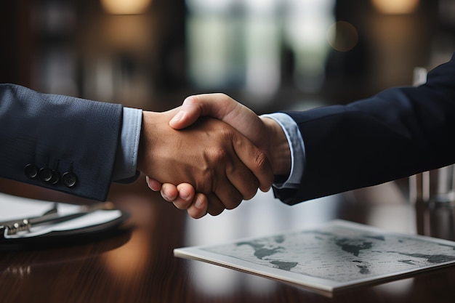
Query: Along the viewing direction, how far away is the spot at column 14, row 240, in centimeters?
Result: The camera is 105cm from the spot at column 14, row 240.
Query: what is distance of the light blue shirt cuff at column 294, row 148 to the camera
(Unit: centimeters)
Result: It's about 120cm away.
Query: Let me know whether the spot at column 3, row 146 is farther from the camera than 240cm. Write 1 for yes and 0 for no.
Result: 0
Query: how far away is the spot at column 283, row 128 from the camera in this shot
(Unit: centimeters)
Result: Approximately 123cm.
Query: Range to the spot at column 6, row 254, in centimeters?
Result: That's 103cm.
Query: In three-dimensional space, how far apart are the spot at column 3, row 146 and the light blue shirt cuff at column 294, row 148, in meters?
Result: Around 0.37m, point to point.
